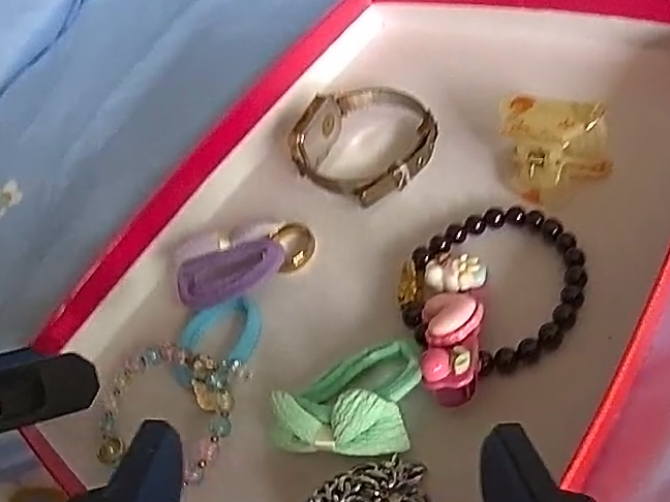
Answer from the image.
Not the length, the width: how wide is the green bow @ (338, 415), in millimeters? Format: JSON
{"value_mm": 39}
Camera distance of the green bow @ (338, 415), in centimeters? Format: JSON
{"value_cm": 18.1}
